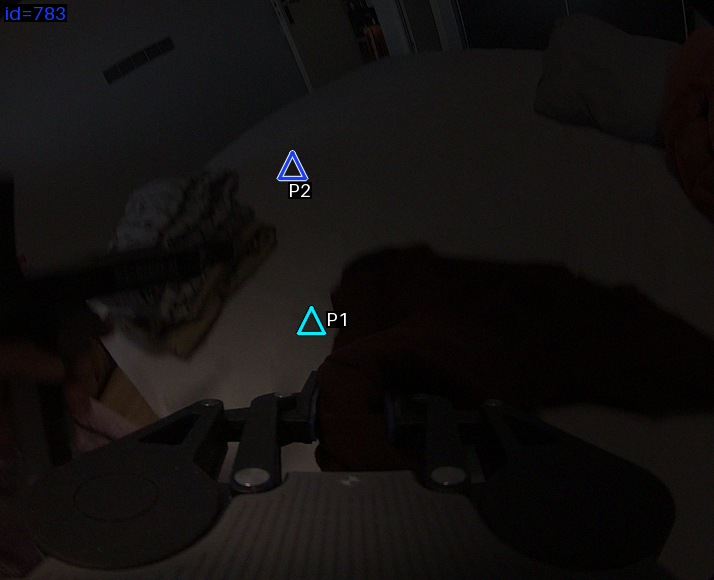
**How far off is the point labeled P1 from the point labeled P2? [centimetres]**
My estimate is 43.2 centimeters.

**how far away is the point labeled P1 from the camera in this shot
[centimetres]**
Somewhere near 35.9 centimeters.

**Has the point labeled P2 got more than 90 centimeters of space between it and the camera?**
nope

